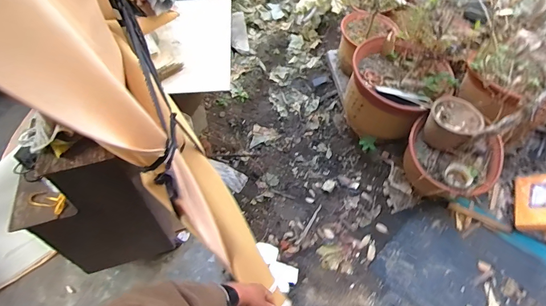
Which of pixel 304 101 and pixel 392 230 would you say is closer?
pixel 392 230

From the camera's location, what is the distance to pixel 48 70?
781 millimetres

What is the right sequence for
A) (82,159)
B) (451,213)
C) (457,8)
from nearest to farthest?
(82,159), (451,213), (457,8)

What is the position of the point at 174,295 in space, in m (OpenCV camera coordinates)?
(-0.143, 0.208, 0.485)

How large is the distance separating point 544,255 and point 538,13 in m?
1.15

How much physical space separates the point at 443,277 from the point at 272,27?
7.233 ft

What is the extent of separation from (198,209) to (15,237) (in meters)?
1.23

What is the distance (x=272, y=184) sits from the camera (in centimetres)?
192.0

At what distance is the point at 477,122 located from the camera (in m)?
1.46

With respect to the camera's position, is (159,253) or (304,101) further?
(304,101)

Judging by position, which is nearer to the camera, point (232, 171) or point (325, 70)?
point (232, 171)

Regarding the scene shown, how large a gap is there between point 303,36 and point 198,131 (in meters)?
1.34

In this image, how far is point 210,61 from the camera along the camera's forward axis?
1.67 m

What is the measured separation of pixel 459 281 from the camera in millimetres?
1477

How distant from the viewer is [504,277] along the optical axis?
1470 millimetres

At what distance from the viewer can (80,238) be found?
4.332 ft

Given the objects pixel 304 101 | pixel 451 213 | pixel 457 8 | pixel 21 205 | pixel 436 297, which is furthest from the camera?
pixel 304 101

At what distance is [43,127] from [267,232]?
112.8 centimetres

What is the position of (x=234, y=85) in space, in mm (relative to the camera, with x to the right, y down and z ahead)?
(-263, -463, 2283)

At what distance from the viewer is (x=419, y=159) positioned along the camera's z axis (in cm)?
155.2

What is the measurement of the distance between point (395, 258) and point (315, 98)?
3.875 feet

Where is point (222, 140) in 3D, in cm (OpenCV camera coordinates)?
(-30.6, -7.4, 201.9)

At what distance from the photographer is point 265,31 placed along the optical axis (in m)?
2.74
